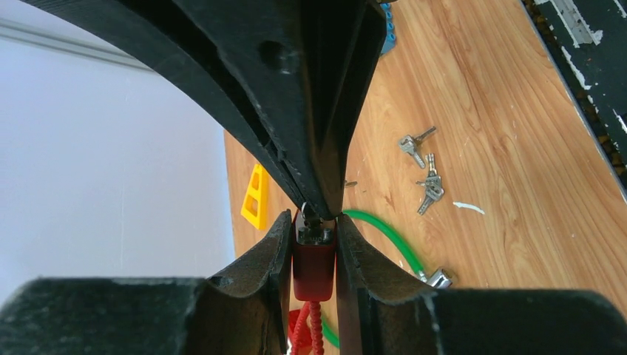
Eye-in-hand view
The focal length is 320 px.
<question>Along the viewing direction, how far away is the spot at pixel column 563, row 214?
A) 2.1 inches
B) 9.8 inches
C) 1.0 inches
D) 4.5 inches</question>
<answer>B</answer>
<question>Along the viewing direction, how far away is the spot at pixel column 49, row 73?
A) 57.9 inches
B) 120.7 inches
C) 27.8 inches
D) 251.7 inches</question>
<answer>C</answer>
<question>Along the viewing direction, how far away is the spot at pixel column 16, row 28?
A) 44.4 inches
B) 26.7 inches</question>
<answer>B</answer>
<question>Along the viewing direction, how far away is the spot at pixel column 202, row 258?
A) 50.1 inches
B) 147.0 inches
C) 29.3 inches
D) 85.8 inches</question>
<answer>C</answer>
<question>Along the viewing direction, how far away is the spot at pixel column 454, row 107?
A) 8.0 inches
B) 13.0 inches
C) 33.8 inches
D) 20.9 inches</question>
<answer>B</answer>
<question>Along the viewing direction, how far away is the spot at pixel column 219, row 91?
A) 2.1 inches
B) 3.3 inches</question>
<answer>B</answer>
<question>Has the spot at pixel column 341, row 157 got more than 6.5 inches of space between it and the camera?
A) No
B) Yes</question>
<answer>A</answer>
